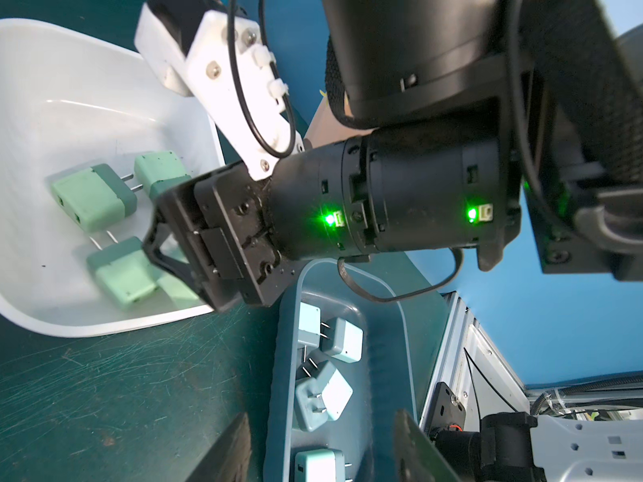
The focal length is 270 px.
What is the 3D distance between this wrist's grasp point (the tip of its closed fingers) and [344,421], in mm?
253

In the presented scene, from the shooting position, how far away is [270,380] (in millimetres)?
274

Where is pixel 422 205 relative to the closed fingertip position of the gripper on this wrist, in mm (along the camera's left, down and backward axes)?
(-36, -66, -5)

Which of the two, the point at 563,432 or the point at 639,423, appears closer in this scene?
the point at 639,423

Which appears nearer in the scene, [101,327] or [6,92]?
[101,327]

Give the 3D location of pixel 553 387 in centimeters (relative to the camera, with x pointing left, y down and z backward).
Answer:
(-48.8, 28.9, -55.0)

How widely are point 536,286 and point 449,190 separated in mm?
504

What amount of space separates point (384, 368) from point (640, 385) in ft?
1.638

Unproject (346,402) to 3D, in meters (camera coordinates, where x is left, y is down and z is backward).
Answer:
(-0.027, 0.166, -0.287)

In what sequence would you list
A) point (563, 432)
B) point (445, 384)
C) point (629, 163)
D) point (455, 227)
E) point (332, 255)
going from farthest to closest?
1. point (445, 384)
2. point (563, 432)
3. point (332, 255)
4. point (455, 227)
5. point (629, 163)

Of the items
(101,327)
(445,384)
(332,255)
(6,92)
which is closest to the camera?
(332,255)

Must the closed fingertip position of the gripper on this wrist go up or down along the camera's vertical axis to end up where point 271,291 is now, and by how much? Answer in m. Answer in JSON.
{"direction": "up", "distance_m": 0.032}

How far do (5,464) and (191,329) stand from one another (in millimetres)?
127

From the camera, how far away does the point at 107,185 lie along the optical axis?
233mm

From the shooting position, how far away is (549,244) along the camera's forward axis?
0.290 feet

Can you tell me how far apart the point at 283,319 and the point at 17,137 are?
265 mm

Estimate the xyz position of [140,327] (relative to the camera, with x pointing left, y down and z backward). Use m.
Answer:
(0.124, 0.056, -0.182)

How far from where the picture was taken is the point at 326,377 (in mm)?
286

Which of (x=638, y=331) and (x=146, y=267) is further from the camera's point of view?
(x=638, y=331)

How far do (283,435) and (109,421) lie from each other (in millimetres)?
131

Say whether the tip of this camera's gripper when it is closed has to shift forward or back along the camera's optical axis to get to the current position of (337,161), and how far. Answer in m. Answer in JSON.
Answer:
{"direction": "forward", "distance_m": 0.018}

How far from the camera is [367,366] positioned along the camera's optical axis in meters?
0.349

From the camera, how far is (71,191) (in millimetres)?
218

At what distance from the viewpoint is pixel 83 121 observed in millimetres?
265

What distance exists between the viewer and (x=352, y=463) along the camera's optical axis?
287mm

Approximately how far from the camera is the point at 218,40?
4.49 inches
